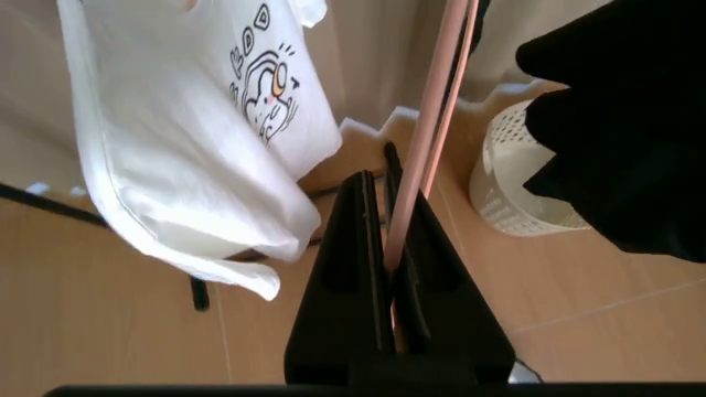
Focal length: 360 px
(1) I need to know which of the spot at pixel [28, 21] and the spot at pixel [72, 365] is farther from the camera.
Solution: The spot at pixel [72, 365].
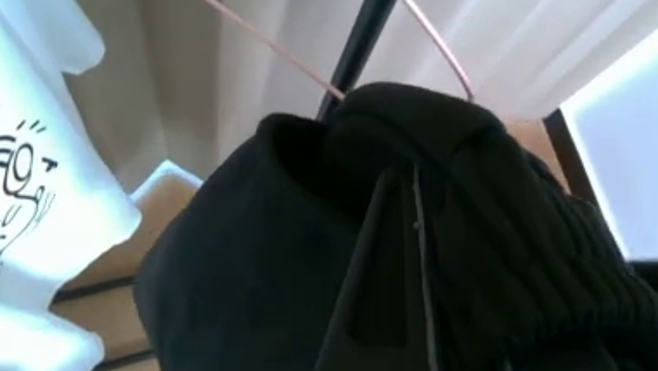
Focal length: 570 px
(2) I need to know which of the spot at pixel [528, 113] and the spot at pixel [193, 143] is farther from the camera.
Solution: The spot at pixel [528, 113].
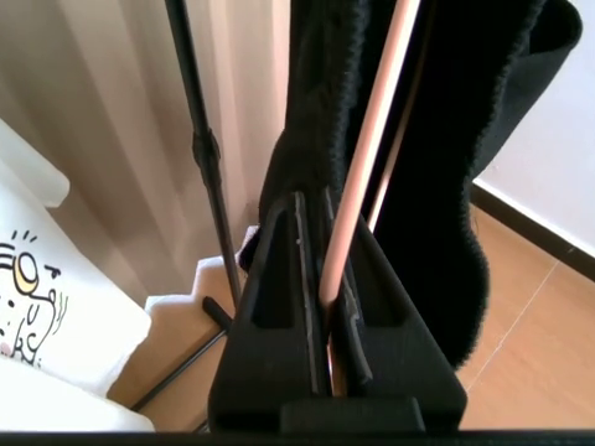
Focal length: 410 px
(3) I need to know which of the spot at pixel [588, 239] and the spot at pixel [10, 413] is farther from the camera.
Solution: The spot at pixel [588, 239].
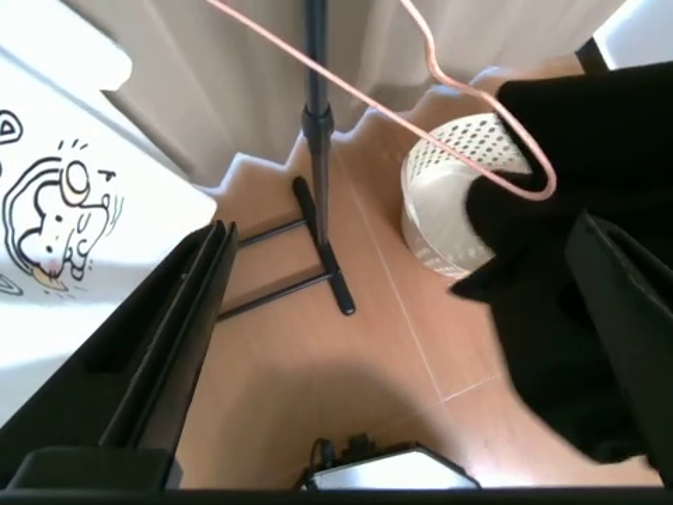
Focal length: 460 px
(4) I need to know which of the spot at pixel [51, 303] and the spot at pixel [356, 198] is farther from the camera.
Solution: The spot at pixel [356, 198].
